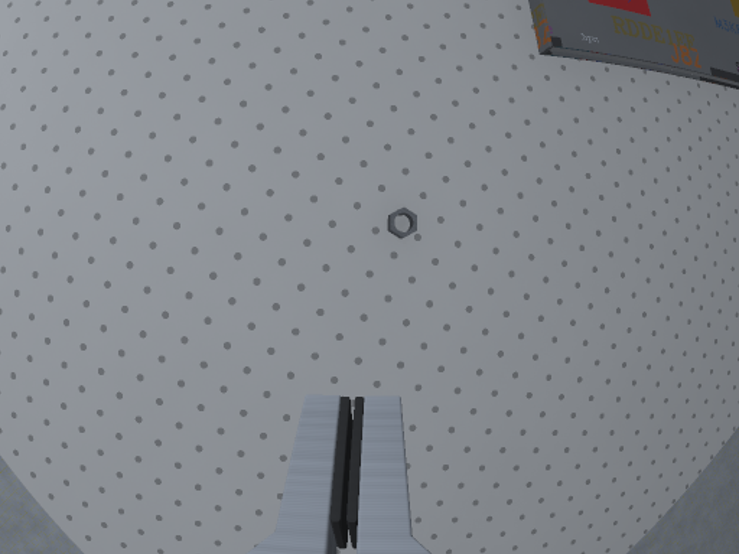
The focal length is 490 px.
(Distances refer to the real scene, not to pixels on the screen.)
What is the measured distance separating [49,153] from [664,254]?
0.26 metres

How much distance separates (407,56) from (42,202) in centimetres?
14.9

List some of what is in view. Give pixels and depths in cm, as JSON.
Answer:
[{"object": "nut", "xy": [409, 215], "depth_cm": 17.4}]

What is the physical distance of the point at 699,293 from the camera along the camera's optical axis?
202 mm

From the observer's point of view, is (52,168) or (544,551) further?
(544,551)

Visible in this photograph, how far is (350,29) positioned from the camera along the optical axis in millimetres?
174

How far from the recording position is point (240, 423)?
167 mm

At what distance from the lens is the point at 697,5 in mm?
195

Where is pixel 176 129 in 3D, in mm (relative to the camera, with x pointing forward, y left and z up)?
(164, 70, 54)

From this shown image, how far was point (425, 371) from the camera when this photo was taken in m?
0.18

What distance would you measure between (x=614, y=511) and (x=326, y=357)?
15.6cm

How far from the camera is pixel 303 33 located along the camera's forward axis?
171 mm

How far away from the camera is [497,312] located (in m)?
0.18

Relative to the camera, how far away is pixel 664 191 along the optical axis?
198 millimetres

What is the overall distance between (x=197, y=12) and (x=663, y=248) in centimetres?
22.3

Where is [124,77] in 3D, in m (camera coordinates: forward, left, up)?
(0.160, 0.093, 0.076)
